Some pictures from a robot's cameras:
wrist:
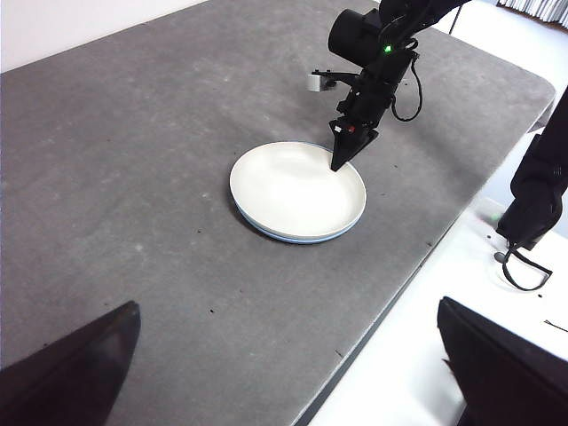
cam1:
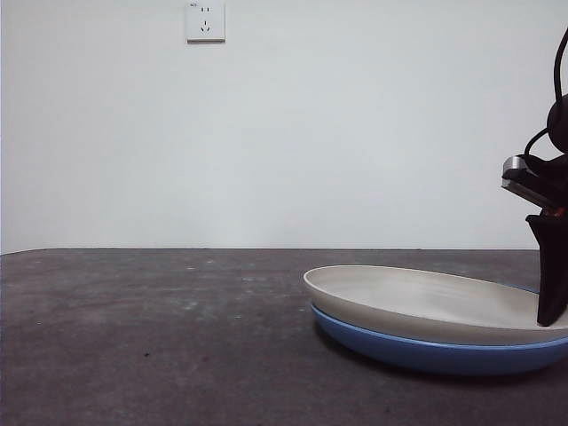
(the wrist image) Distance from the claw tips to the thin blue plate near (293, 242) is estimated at 43 centimetres.
